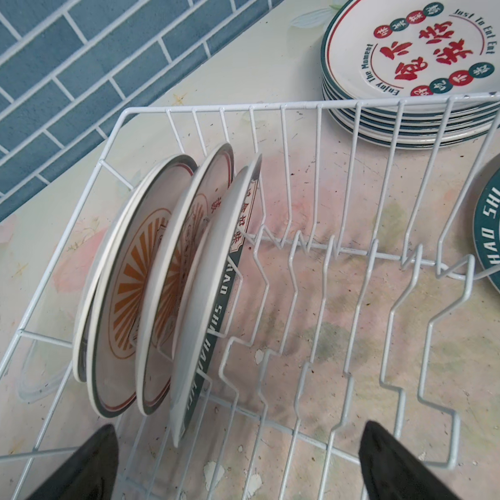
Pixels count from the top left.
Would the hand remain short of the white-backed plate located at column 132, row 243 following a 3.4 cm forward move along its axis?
Yes.

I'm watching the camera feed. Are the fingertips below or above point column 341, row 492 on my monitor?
Above.

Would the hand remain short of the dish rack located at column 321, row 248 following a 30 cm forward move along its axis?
No.

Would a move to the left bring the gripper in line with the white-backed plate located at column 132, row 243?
Yes.

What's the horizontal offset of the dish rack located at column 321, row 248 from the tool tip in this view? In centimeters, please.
Right 8.8 cm.

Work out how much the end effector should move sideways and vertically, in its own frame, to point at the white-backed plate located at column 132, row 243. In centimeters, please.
Left 4.9 cm, then up 3.9 cm.

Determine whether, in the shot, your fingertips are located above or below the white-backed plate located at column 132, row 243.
Below.

